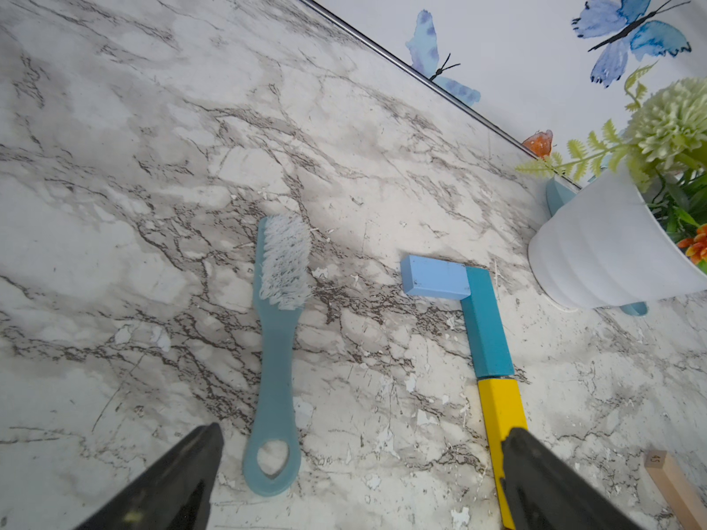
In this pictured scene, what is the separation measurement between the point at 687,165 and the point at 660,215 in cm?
4.5

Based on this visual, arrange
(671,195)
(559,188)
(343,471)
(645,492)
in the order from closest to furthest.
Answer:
(343,471)
(671,195)
(645,492)
(559,188)

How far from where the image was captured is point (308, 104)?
29.7 centimetres

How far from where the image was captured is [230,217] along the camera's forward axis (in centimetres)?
21.6

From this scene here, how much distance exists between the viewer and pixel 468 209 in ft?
1.09

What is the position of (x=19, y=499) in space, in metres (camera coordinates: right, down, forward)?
(-0.143, 0.094, 0.127)

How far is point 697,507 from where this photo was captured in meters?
0.26

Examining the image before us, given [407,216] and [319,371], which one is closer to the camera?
[319,371]

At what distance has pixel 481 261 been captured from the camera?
1.002 ft

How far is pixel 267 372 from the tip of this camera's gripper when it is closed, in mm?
103

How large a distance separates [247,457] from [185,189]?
168 millimetres

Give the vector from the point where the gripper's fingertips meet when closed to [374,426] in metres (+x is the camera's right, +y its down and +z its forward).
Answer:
(0.013, 0.049, 0.103)

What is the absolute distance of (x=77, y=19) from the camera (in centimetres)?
23.3

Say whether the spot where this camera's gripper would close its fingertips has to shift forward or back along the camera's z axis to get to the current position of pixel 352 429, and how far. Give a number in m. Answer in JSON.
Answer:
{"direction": "forward", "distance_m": 0.097}

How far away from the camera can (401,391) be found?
21.5 centimetres

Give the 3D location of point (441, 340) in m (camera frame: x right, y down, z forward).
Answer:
(0.074, 0.059, 0.247)

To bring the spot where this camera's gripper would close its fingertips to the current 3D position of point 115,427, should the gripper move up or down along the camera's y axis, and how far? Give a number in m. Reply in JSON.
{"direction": "down", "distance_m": 0.024}

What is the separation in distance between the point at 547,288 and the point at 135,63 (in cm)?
42.4

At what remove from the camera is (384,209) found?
0.28m

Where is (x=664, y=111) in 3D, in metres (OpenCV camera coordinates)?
(0.223, -0.103, 0.211)

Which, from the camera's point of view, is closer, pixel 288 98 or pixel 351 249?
pixel 351 249

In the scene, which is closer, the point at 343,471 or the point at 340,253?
the point at 343,471

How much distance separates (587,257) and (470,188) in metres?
0.14

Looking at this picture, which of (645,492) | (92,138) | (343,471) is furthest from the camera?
(645,492)

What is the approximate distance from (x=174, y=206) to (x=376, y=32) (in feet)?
1.19

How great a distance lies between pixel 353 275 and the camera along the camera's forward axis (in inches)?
9.36

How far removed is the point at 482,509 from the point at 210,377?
201 mm
